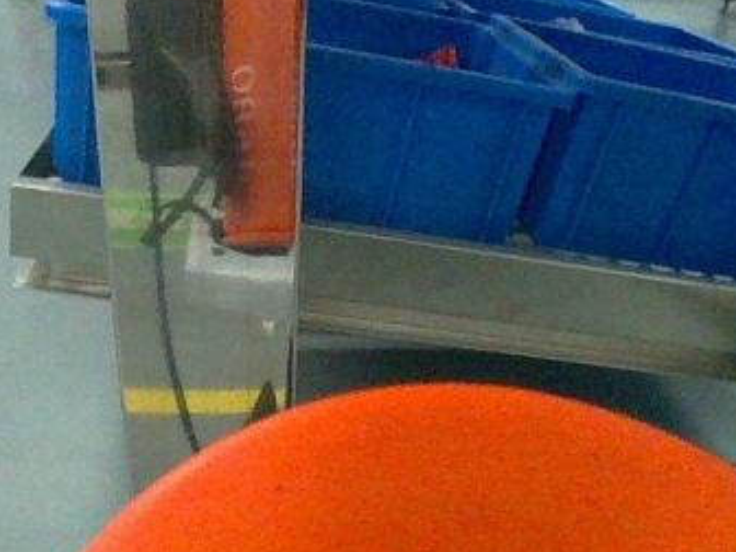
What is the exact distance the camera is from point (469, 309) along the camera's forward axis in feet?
2.90

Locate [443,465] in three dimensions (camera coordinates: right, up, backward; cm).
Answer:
(0.7, -1.7, -8.0)

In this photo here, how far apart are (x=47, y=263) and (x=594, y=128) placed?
0.53 metres

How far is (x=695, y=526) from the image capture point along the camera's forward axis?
0.08 meters

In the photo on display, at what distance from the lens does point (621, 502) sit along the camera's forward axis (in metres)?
0.08

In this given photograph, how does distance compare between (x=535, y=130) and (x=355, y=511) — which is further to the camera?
(x=535, y=130)

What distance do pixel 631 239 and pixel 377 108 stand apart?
304mm

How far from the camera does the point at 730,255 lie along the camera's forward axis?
965 millimetres

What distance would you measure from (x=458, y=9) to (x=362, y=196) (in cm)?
50.8

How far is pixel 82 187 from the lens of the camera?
809mm

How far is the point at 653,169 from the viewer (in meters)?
0.91

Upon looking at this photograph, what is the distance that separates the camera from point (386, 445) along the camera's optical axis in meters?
0.08

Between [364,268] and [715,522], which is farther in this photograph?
[364,268]

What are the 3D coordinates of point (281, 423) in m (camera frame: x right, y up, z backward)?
(-0.009, -0.015, -0.086)

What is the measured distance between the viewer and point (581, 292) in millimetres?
890

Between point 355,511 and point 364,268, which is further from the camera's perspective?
point 364,268

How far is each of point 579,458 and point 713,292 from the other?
0.88 meters

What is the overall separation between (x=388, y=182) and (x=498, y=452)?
790mm

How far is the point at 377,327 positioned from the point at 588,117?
0.28 metres

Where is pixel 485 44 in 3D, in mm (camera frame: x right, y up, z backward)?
(134, 271, -1097)

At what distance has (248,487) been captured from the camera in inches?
3.12
